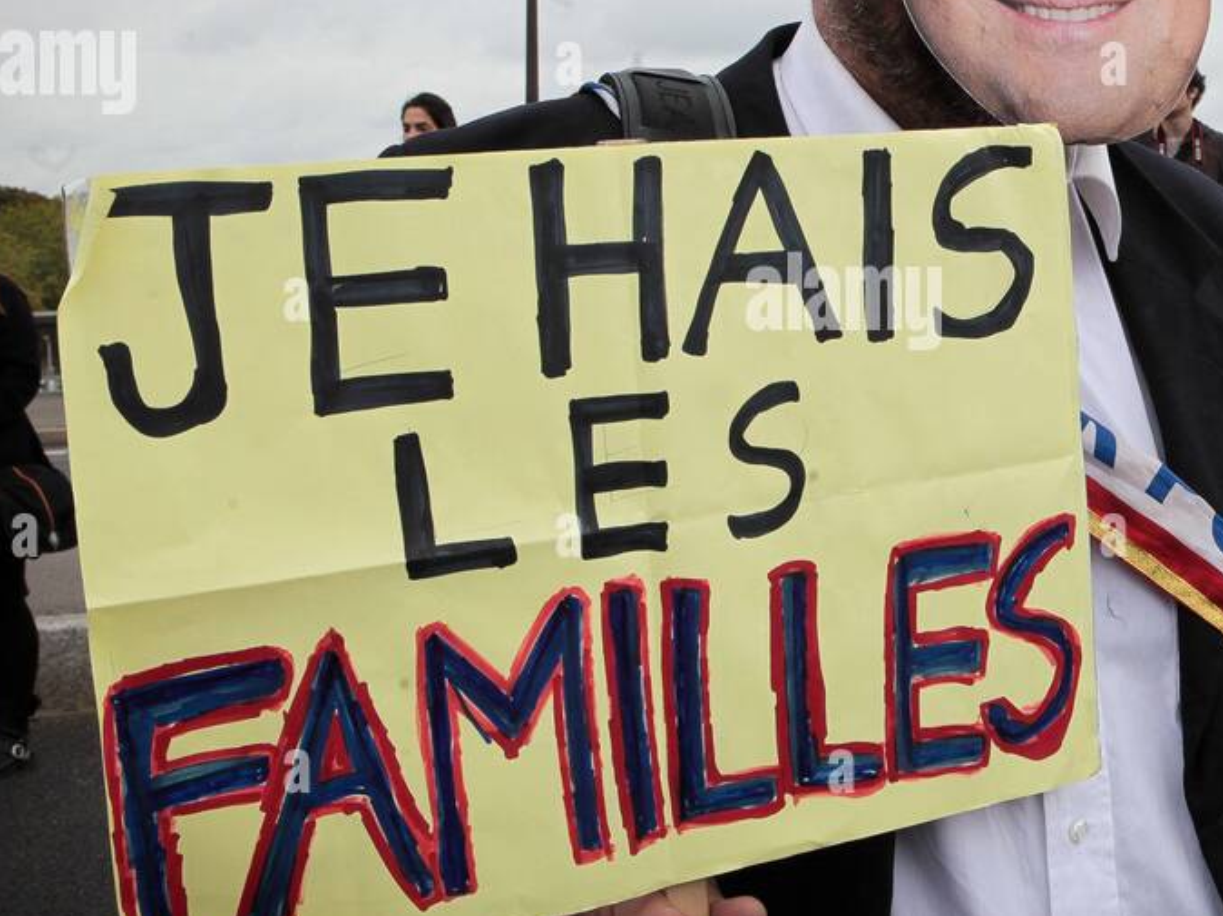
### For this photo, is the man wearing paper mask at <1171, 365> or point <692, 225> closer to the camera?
Point <692, 225>.

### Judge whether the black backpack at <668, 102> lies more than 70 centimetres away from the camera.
Yep.

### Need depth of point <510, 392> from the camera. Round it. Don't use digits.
One hundred twenty-four centimetres.

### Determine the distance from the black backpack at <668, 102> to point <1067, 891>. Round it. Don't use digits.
Sixty centimetres.

